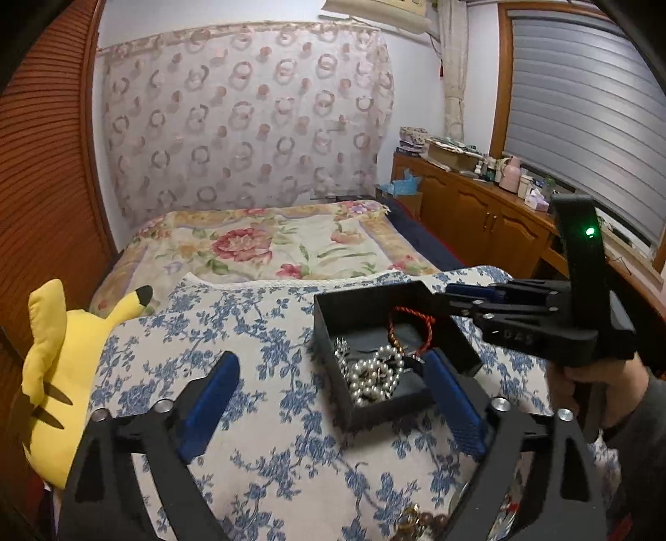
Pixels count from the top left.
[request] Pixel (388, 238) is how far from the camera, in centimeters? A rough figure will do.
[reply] ~111 centimeters
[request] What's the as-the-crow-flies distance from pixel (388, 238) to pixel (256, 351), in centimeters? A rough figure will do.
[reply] ~95 centimeters
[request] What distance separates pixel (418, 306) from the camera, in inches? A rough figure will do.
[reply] ~11 inches
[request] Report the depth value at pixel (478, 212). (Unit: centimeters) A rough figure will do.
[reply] ~136 centimeters
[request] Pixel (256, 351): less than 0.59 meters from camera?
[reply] Yep
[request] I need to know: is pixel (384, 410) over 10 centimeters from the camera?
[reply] Yep
